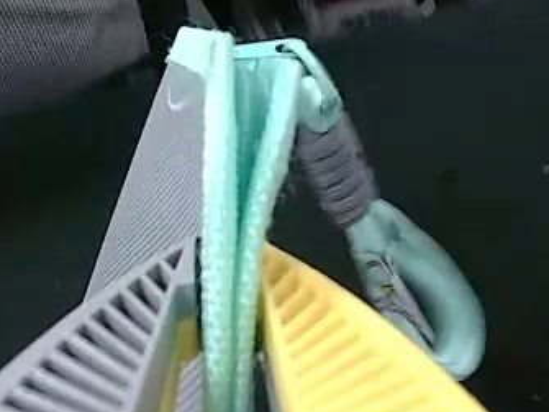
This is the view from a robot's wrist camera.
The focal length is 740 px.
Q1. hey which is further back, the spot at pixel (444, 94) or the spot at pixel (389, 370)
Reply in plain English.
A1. The spot at pixel (444, 94) is farther.

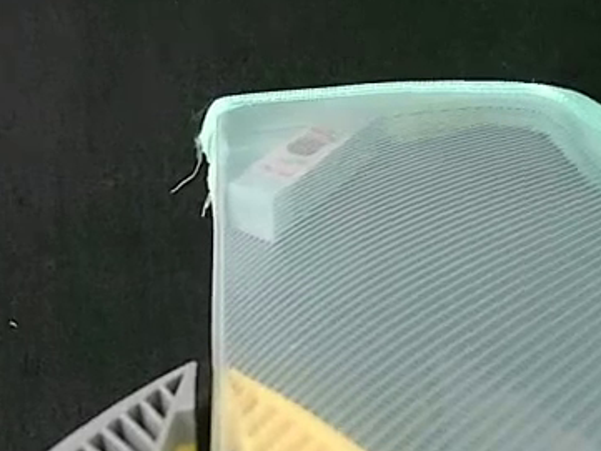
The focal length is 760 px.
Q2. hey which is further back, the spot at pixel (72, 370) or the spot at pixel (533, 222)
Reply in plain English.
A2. The spot at pixel (72, 370) is farther.

